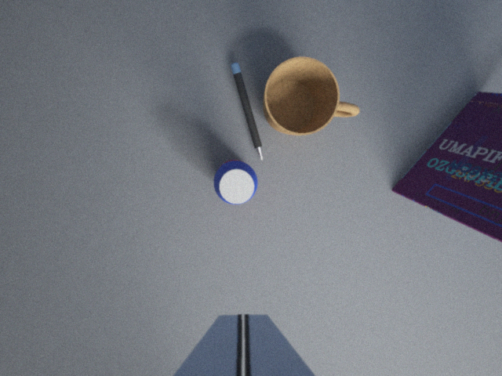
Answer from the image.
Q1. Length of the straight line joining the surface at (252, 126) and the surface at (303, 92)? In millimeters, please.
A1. 77

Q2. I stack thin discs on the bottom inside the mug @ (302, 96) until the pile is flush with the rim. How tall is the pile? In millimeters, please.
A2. 63

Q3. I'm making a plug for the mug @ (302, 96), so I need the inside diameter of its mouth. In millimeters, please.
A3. 75

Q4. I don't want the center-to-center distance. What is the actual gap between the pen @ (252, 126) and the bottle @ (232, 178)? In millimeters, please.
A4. 19

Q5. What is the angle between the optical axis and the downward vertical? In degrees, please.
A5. 8

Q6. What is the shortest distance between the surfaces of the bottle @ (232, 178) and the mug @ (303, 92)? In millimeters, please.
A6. 51

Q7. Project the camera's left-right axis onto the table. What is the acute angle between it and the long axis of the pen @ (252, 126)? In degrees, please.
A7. 74

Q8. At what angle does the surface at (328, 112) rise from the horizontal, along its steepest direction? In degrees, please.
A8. 85

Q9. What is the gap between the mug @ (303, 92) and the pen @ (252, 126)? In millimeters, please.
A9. 13

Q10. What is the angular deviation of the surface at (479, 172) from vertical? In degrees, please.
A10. 23

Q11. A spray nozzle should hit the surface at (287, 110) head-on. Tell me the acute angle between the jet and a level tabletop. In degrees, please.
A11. 90

